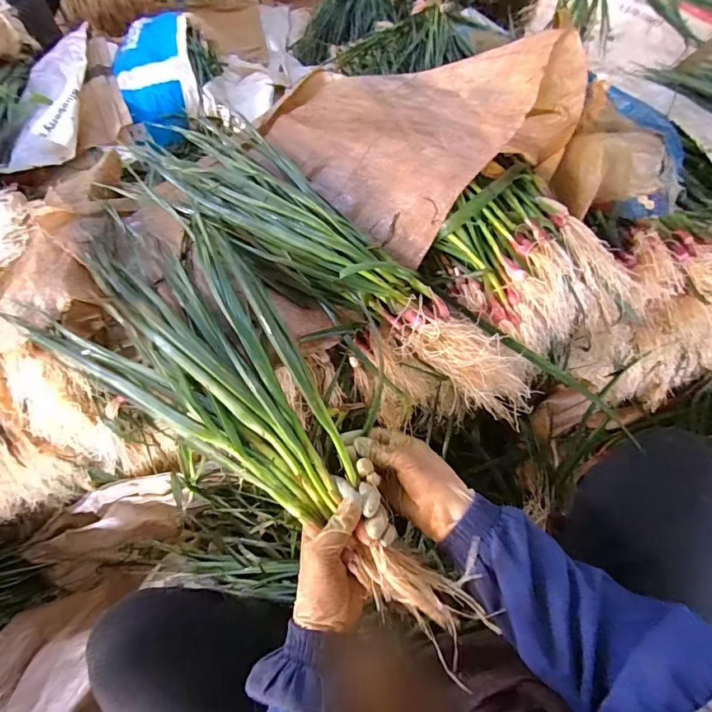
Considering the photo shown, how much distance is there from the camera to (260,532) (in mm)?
663

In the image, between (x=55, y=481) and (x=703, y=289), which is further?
(x=55, y=481)

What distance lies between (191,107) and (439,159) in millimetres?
820

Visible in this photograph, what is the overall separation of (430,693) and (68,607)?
666 mm

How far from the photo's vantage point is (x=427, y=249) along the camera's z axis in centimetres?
55.8

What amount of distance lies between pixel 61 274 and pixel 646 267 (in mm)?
822

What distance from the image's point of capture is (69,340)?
1.813 ft

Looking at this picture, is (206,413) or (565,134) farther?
(565,134)

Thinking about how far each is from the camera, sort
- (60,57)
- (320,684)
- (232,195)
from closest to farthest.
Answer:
(320,684) → (232,195) → (60,57)

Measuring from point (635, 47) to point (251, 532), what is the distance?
60.51 inches

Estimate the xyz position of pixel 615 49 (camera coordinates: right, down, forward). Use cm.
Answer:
(73.7, -87.1, 120.1)

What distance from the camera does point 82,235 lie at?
0.66m

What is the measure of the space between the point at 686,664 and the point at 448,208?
491mm

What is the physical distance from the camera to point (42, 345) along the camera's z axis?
55.7 cm

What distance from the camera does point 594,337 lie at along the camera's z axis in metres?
0.57

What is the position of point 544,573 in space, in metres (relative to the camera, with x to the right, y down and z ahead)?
(0.158, 0.182, 0.354)

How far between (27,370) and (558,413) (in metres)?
0.78

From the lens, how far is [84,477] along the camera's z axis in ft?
2.30

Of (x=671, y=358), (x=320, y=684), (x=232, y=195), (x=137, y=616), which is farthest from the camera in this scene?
(x=671, y=358)

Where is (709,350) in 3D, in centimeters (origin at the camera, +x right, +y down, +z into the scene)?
(61.8, -1.0, 73.9)

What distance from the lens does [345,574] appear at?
1.219ft

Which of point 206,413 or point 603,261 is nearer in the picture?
point 206,413

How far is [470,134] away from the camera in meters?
0.58
